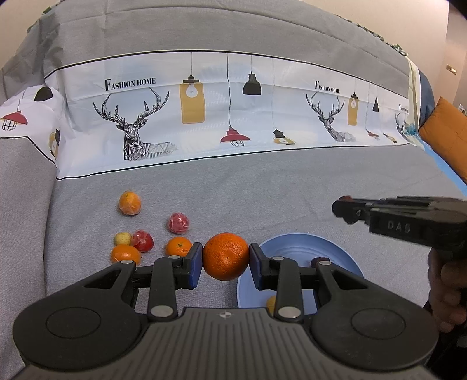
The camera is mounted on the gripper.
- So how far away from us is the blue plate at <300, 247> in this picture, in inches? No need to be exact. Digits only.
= 13
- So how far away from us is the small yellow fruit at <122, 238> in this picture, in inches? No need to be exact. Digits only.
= 11
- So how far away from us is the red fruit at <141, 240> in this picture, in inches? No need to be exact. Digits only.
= 11
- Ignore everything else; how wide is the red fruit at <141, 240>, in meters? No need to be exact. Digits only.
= 0.03
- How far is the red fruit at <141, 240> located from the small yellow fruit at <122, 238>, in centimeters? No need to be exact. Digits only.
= 3
